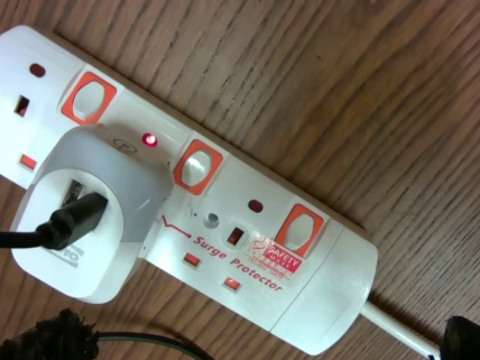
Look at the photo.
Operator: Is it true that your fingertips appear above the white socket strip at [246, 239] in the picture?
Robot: No
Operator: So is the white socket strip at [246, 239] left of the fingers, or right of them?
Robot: Left
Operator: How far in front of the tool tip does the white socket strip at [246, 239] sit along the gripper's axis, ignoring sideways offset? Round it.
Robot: 7 centimeters
